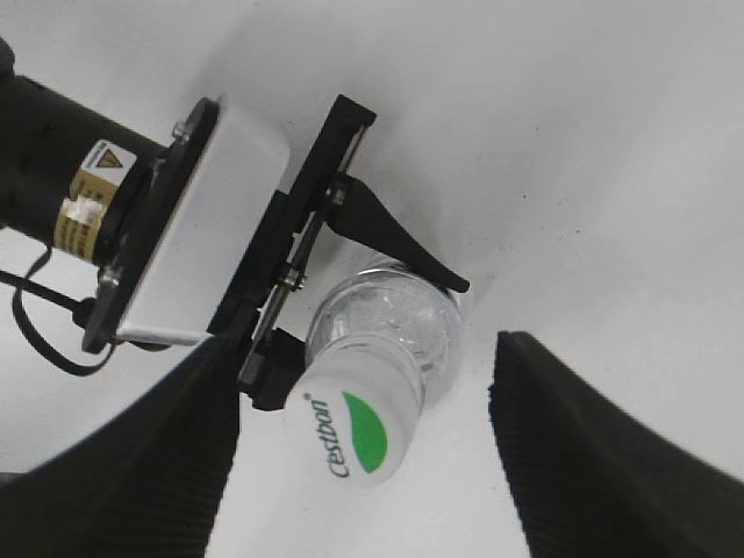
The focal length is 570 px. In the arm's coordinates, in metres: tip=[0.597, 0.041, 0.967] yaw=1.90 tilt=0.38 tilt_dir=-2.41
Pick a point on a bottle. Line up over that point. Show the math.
Bottle: at (395, 320)
Where the gripper would land: (383, 347)
Offset right in the picture ~ -0.002 m
Offset up in the picture ~ -0.002 m
Picture right, in the arm's axes = (cos(yaw), sin(yaw)) = (cos(1.90), sin(1.90)) = (-0.323, 0.946)
Picture up, in the arm's axes = (-sin(yaw), cos(yaw)) = (-0.946, -0.323)
Move = offset right * picture right + offset up * picture up = -0.002 * (-0.323, 0.946) + (-0.002) * (-0.946, -0.323) = (0.003, -0.001) m
New position = tip + move = (0.597, 0.041) + (0.003, -0.001) = (0.600, 0.040) m
Distance to move = sqrt(0.003**2 + (-0.001)**2) = 0.003 m
Already lined up (within 0.02 m)? 0.003 < 0.02, so yes
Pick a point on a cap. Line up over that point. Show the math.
Cap: at (351, 434)
Where the gripper would land: (383, 347)
Offset right in the picture ~ -0.006 m
Offset up in the picture ~ -0.018 m
Picture right, in the arm's axes = (cos(yaw), sin(yaw)) = (cos(1.90), sin(1.90)) = (-0.323, 0.946)
Picture up, in the arm's axes = (-sin(yaw), cos(yaw)) = (-0.946, -0.323)
Move = offset right * picture right + offset up * picture up = -0.006 * (-0.323, 0.946) + (-0.018) * (-0.946, -0.323) = (0.019, 0.000) m
New position = tip + move = (0.597, 0.041) + (0.019, 0.000) = (0.616, 0.041) m
Distance to move = sqrt(0.019**2 + 0.000**2) = 0.019 m
Already lined up (within 0.02 m)? 0.019 < 0.02, so yes
